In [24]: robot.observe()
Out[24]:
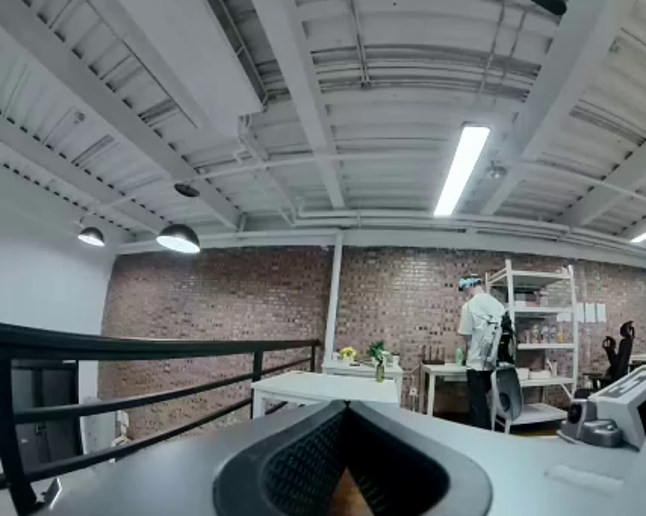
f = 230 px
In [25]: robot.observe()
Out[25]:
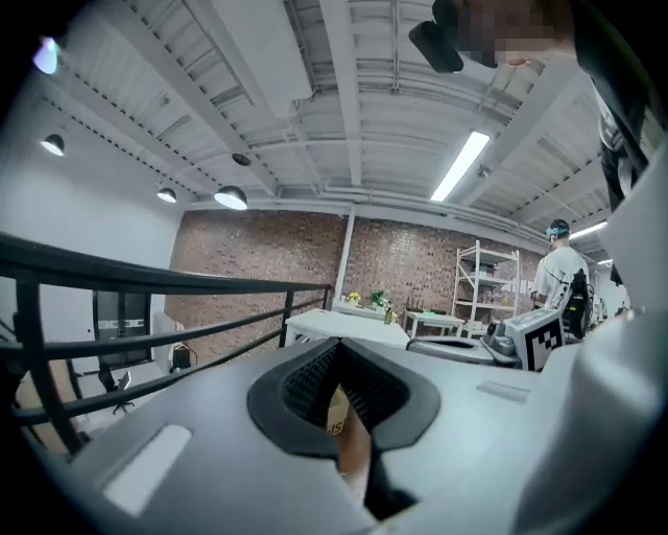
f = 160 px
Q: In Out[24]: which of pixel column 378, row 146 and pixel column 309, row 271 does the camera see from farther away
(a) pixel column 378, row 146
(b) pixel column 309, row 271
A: (b)
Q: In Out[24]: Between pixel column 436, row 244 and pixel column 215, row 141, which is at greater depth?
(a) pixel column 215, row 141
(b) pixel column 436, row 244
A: (b)
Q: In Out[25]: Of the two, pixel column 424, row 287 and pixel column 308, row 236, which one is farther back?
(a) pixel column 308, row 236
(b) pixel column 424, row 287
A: (a)
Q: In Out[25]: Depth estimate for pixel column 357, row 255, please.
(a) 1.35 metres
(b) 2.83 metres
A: (b)
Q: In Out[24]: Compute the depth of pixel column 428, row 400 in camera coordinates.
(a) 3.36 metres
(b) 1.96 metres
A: (b)
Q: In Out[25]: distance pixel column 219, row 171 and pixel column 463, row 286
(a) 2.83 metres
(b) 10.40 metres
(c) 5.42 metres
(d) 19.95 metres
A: (c)
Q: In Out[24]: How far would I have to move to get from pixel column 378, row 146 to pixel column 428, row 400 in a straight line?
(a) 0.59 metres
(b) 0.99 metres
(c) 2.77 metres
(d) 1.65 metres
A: (c)
